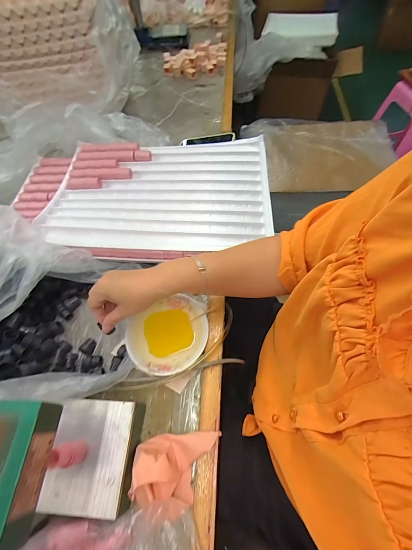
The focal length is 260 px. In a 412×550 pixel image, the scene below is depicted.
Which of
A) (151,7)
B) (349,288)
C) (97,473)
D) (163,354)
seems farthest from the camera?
(151,7)

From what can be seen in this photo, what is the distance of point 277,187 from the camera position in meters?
0.92

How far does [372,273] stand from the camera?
0.21 m

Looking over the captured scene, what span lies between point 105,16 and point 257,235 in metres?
0.66

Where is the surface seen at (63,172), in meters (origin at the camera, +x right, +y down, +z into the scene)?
(-0.334, -0.240, 0.605)

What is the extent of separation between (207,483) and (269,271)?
0.942 feet

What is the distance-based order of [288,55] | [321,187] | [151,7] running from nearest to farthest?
[321,187], [151,7], [288,55]

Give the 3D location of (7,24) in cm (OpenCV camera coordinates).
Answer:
(-43.5, -54.7, 56.5)

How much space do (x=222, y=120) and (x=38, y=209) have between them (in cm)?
54.8

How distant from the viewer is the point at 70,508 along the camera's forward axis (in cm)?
30.4

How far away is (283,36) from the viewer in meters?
1.52

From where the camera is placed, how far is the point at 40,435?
0.20 meters

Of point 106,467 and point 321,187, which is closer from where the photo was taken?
point 106,467

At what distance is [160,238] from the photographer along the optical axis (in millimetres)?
464

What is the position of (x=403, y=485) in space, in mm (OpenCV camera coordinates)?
(125, 134, 164)

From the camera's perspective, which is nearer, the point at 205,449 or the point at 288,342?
the point at 205,449

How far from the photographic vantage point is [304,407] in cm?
28.2

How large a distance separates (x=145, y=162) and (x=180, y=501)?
0.61m

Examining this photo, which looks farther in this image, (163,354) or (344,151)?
(344,151)

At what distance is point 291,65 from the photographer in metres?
1.51

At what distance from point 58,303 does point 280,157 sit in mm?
855

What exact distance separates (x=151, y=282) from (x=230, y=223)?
21.6 cm

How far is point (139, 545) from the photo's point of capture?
0.901 ft
